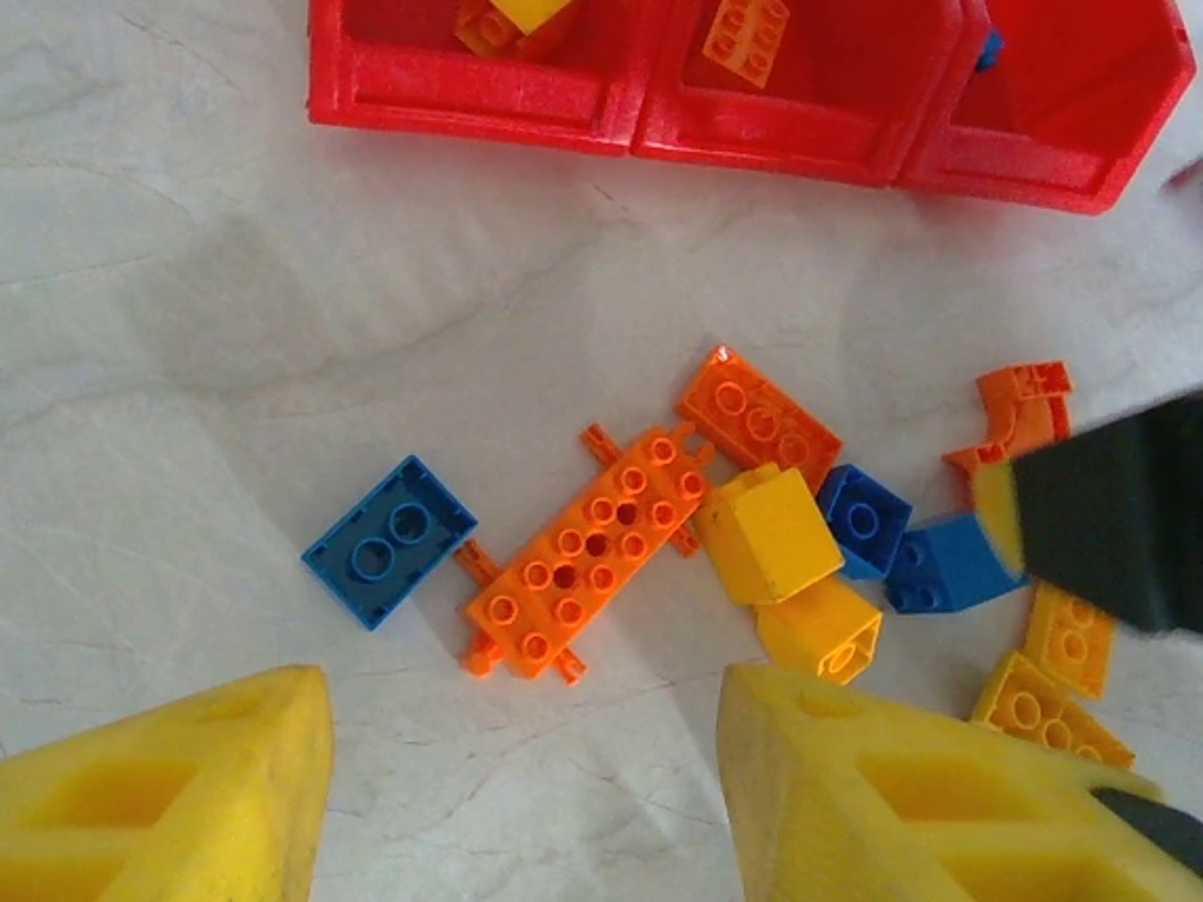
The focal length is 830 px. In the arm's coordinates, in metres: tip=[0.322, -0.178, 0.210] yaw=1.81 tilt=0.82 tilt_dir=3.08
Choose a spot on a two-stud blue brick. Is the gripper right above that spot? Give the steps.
Two-stud blue brick: at (947, 565)
Going straight down, the gripper lands at: (338, 689)
Error right in the image: about 0.214 m
Error up in the image: about 0.041 m
Image right, in the arm's axes = (cos(yaw), sin(yaw)) = (cos(1.81), sin(1.81)) = (-0.237, 0.972)
Image up, in the arm's axes = (-sin(yaw), cos(yaw)) = (-0.972, -0.237)
Move = error right * image right + error up * image up = 0.214 * (-0.237, 0.972) + 0.041 * (-0.972, -0.237) = (-0.091, 0.198) m
Target = tip + move = (0.322, -0.178) + (-0.091, 0.198) = (0.231, 0.020) m
Length of the move = sqrt((-0.091)^2 + 0.198^2) = 0.218 m
Lined up (within 0.02 m)? 0.218 >= 0.02, so no
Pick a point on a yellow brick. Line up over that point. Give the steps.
Yellow brick: at (770, 542)
Going straight down, the gripper lands at: (338, 689)
Error right in the image: about 0.139 m
Error up in the image: about 0.046 m
Image right, in the arm's axes = (cos(yaw), sin(yaw)) = (cos(1.81), sin(1.81)) = (-0.237, 0.972)
Image up, in the arm's axes = (-sin(yaw), cos(yaw)) = (-0.972, -0.237)
Move = error right * image right + error up * image up = 0.139 * (-0.237, 0.972) + 0.046 * (-0.972, -0.237) = (-0.078, 0.124) m
Target = tip + move = (0.322, -0.178) + (-0.078, 0.124) = (0.244, -0.054) m
Length of the move = sqrt((-0.078)^2 + 0.124^2) = 0.146 m
Lined up before moving (within 0.02 m)? 0.146 >= 0.02, so no
